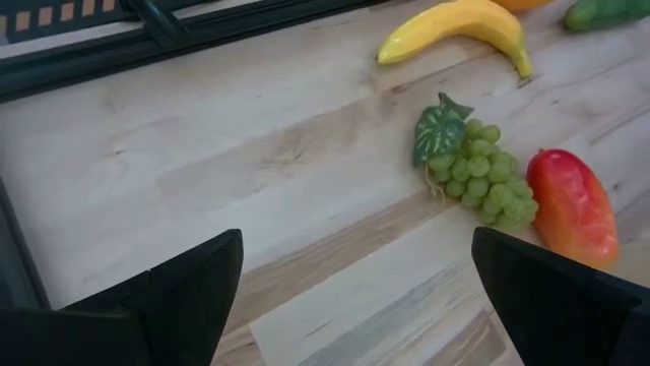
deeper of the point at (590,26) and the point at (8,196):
the point at (590,26)
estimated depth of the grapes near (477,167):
0.280 meters
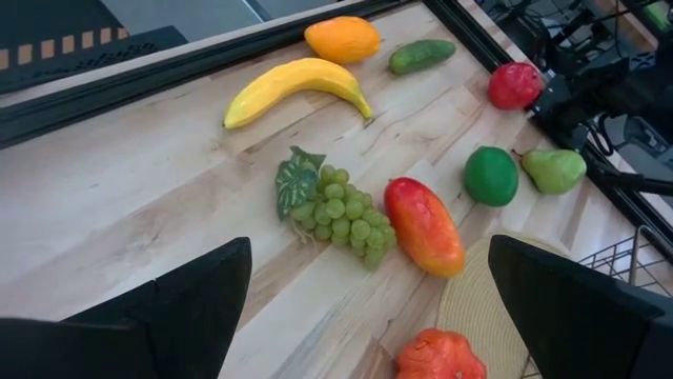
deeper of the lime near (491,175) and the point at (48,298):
the lime near (491,175)
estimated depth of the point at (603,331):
0.066 meters
